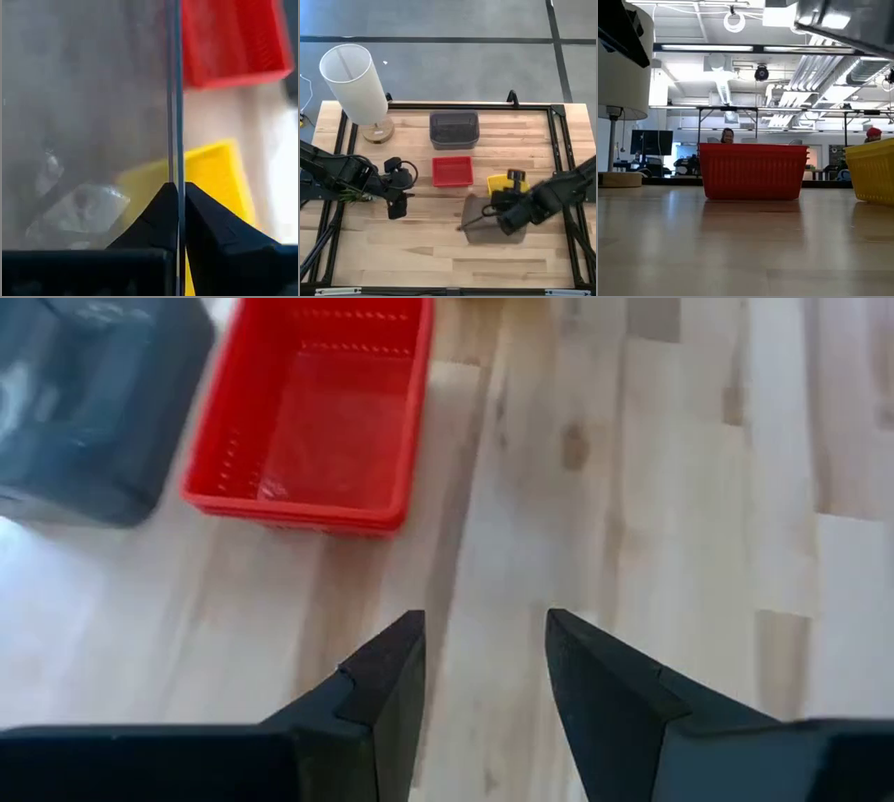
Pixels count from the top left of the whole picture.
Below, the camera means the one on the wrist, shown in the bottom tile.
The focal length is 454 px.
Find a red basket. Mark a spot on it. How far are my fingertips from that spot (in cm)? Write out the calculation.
Where the fingertips would meet: at (492, 632), depth ~ 11.0 cm
Red basket: at (315, 424), depth ~ 30.8 cm
Ahead = object depth - fingertip depth = 30.8 - 11.0 = 19.8 cm
Right of the fingertips ~ -10.3 cm
Down from the fingertips ~ -10.7 cm
Distance = sqrt(ahead**2 + right**2 + down**2) = sqrt(19.8**2 + (-10.3)**2 + (-10.7)**2) = 24.8 cm
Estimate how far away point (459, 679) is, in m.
0.267
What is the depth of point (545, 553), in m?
0.288
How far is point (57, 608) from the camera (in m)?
0.284
